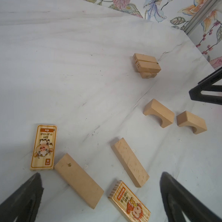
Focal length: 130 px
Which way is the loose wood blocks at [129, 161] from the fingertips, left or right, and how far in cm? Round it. 5cm right
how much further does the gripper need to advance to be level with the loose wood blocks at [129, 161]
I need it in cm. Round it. 9cm
